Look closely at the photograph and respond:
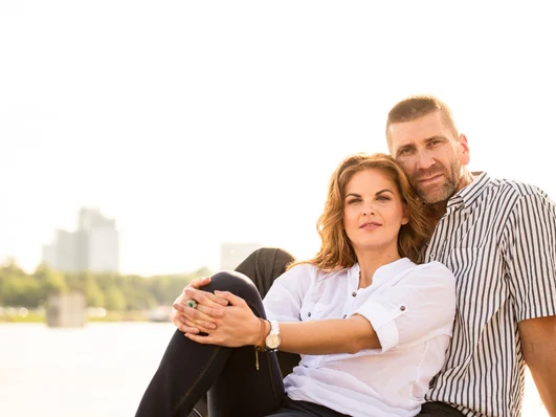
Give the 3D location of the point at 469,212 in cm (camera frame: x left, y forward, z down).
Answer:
(-74, 304, 1)

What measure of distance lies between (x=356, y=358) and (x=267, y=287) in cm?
101

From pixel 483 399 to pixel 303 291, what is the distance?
82 centimetres

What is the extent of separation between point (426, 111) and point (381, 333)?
115 centimetres

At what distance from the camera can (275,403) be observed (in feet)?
8.87

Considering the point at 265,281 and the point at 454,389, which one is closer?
the point at 454,389

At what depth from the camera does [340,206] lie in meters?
3.11

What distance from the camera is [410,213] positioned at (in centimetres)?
307

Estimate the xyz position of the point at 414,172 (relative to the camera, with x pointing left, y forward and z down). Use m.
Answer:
(-0.56, 3.23, -0.15)

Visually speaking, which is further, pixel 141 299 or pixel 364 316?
pixel 141 299

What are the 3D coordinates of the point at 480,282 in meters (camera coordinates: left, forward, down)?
(-0.73, 2.84, 0.27)

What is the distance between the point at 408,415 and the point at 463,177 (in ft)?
3.54

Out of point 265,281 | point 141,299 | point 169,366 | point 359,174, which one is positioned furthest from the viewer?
point 141,299

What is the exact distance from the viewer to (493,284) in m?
2.85

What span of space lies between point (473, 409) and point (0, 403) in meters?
6.21

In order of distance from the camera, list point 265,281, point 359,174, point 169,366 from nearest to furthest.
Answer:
point 169,366 < point 359,174 < point 265,281

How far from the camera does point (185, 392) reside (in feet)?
8.26

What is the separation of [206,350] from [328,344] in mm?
398

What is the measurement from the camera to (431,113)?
11.0 feet

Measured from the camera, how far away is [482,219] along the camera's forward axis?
9.71 feet

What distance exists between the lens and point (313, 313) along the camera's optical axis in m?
3.01

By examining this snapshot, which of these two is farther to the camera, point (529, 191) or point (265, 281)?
point (265, 281)

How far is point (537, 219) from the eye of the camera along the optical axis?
2.89 m
